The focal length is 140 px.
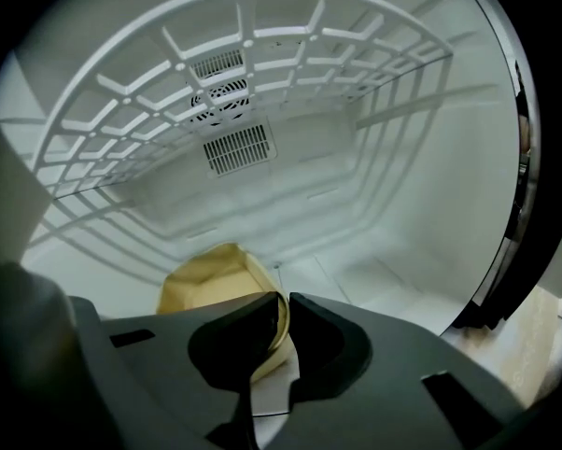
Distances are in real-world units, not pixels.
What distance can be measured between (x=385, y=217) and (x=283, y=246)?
0.561 ft

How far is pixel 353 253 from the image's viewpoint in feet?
0.669

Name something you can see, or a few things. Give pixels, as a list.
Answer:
- yellow container (204, 279)

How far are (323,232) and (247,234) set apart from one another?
0.131m

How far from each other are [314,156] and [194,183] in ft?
0.606

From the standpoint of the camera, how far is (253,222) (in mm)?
223

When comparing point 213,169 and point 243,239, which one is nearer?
point 213,169

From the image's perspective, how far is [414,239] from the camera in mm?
138

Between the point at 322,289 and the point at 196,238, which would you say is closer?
the point at 322,289

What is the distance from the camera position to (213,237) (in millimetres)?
221

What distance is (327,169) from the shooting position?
20.8 centimetres

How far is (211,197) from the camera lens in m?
0.200

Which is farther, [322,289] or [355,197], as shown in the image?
[355,197]

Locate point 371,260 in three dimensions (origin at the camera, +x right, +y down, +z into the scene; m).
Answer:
(0.131, 0.051, 0.181)

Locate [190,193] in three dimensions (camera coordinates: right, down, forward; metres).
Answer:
(-0.137, -0.047, 0.192)

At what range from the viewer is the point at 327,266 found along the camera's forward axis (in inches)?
7.86

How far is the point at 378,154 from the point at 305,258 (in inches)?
7.39

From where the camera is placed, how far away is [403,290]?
120mm
